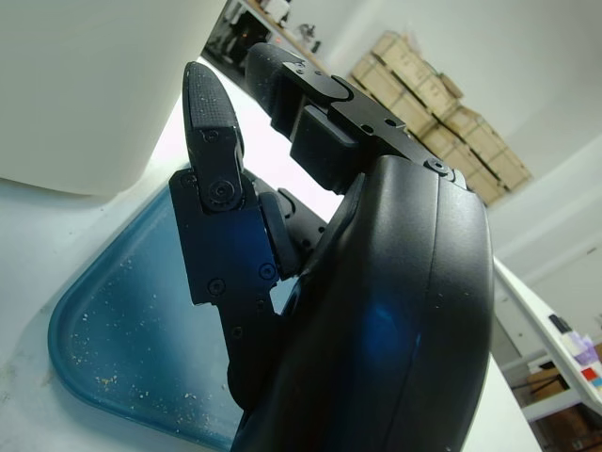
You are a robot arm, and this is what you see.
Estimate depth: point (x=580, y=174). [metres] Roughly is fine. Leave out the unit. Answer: 2.86
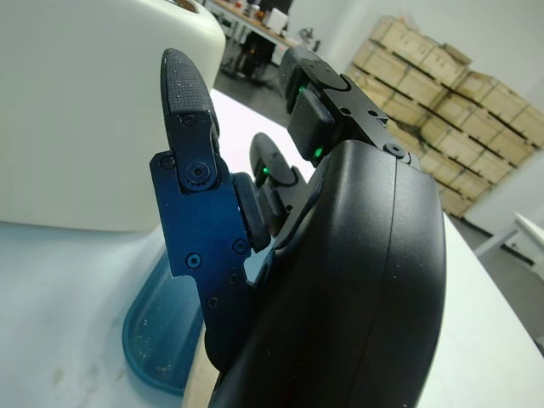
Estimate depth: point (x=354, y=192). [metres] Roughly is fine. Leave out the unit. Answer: 0.06
